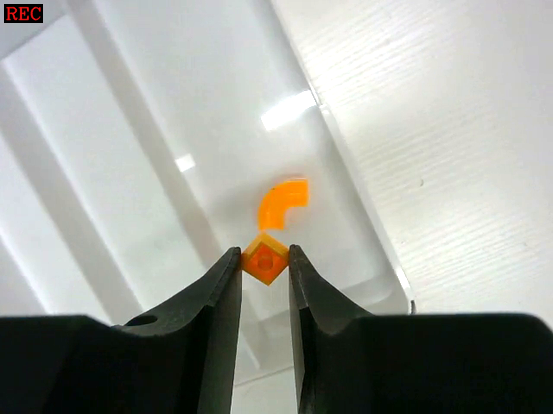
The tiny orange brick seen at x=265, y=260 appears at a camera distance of 0.140 m.
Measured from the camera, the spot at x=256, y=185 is 0.220 m away.
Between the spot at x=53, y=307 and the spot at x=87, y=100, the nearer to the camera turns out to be the spot at x=87, y=100.
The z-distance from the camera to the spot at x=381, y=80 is 0.196 m.
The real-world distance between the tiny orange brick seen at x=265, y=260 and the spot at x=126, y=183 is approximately 0.141 m.
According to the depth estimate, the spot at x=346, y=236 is 0.219 m from the camera.
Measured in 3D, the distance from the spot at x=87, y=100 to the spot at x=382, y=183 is 0.198 m.
